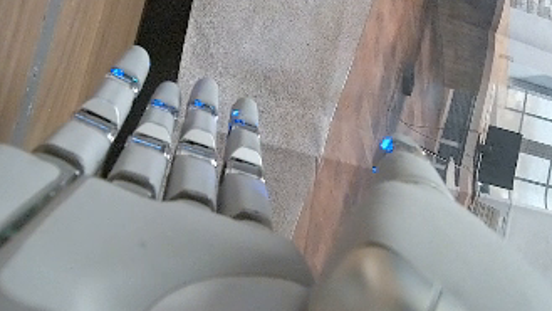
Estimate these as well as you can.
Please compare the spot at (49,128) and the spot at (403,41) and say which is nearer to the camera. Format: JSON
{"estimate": "spot at (49,128)"}
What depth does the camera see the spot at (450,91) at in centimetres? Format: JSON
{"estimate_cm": 51.5}
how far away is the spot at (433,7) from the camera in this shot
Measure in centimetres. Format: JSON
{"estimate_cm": 50.5}
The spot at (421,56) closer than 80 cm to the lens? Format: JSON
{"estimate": true}
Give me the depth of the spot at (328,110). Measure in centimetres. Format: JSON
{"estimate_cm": 48.0}
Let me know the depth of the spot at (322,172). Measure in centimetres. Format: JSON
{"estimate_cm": 48.2}
